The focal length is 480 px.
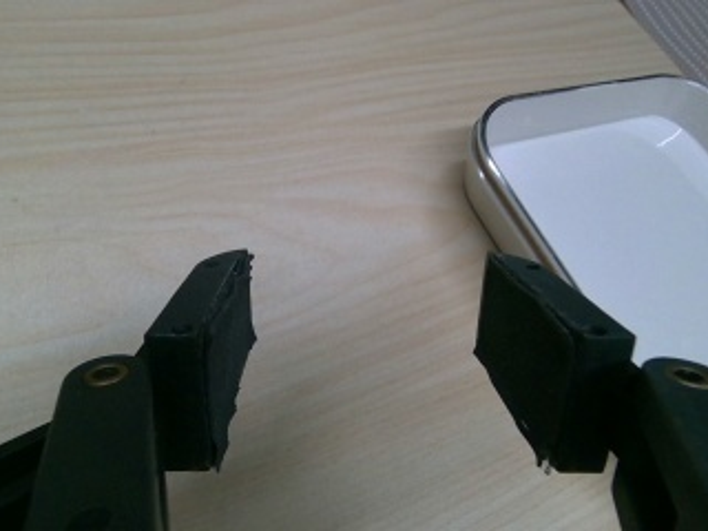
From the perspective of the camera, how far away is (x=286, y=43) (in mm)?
201

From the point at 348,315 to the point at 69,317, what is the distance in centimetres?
7.7

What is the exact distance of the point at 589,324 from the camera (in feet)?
0.245

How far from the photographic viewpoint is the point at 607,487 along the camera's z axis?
0.480 ft

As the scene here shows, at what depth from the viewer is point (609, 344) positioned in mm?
71

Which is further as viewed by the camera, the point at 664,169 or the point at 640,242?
the point at 664,169

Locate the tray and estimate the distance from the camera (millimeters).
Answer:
(658, 200), 222 millimeters

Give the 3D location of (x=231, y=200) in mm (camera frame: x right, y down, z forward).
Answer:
(-40, -21, 154)

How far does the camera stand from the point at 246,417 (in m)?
0.122

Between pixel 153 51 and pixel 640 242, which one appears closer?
pixel 153 51

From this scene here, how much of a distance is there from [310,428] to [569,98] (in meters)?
0.169

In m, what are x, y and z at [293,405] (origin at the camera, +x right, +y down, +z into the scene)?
(-0.016, 0.038, 0.128)

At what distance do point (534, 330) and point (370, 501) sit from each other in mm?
69

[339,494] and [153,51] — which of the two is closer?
[339,494]

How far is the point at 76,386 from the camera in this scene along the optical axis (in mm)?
64

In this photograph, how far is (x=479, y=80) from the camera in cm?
23.3

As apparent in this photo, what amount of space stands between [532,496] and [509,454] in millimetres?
12

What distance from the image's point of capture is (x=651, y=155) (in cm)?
23.8
